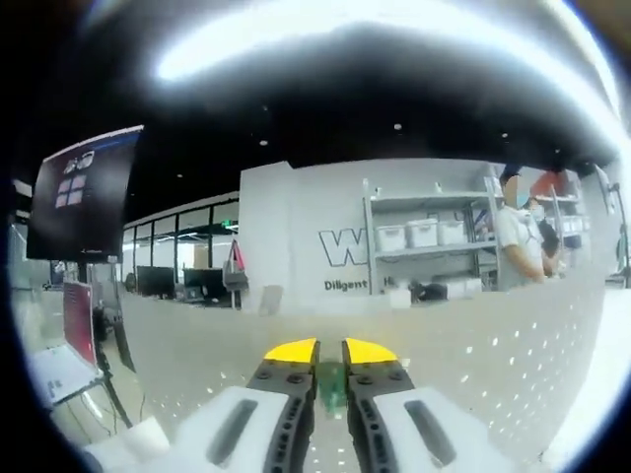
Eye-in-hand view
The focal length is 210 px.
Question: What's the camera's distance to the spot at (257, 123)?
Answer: 203.5 centimeters

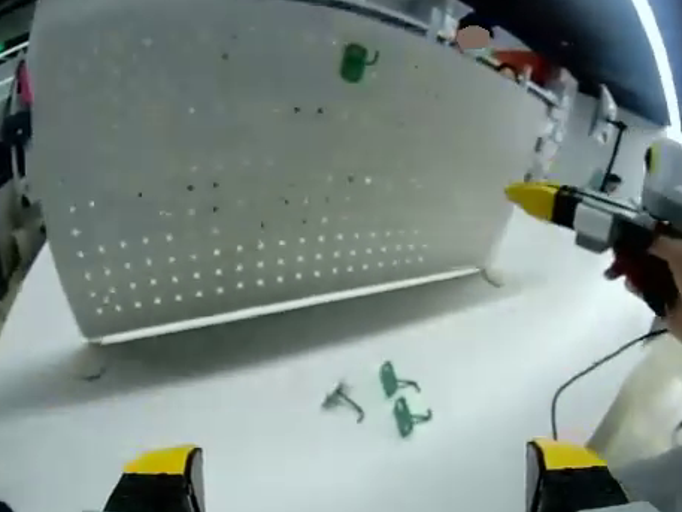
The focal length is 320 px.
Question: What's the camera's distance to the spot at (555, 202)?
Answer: 20.5 centimeters

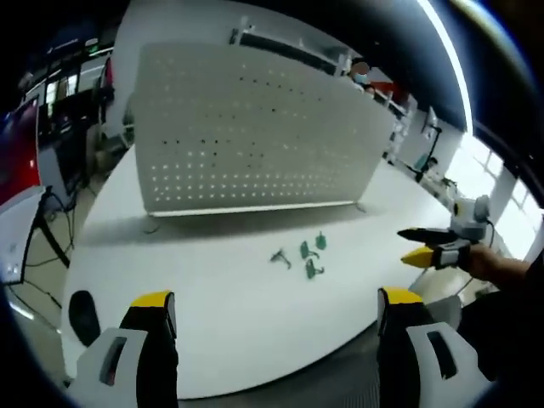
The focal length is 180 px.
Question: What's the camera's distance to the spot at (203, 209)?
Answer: 41.2 centimeters

